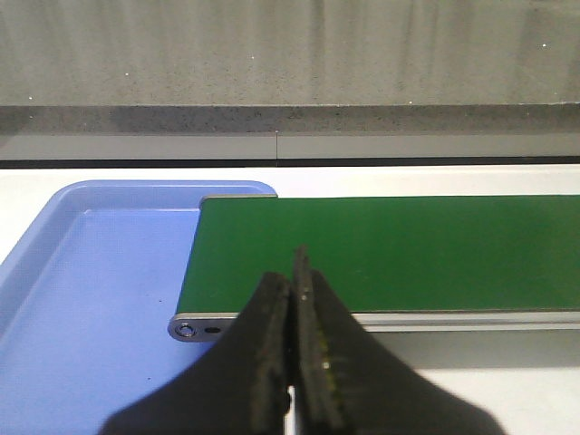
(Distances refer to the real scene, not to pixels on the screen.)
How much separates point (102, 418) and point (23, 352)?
0.338 feet

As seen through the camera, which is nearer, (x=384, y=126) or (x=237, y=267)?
(x=237, y=267)

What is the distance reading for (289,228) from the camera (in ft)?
1.369

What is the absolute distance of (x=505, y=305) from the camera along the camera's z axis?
0.341 metres

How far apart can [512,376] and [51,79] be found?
0.682 meters

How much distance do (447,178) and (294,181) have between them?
0.675ft

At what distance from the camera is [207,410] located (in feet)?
0.198

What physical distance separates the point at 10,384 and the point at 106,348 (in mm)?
73

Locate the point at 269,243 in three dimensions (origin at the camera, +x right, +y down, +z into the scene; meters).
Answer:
(-0.019, 0.041, 0.401)

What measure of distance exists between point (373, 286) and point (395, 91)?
0.360 metres

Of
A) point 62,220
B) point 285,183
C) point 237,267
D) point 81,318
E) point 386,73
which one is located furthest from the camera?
point 386,73

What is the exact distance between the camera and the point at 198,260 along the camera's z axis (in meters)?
0.381

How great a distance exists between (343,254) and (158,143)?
345mm

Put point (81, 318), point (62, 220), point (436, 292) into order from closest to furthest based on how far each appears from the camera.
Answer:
point (436, 292) < point (81, 318) < point (62, 220)

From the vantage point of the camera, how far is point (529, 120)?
1.948 feet

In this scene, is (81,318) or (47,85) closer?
(81,318)

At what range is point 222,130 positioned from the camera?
603 mm

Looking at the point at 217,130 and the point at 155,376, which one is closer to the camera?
the point at 155,376

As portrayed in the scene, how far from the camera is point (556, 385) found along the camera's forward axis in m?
0.354

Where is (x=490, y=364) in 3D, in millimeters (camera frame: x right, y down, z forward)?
(165, 138, 371)

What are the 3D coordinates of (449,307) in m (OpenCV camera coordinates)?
(0.121, 0.084, 0.340)

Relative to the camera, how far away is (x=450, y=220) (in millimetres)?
425

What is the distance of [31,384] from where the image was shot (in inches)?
13.92
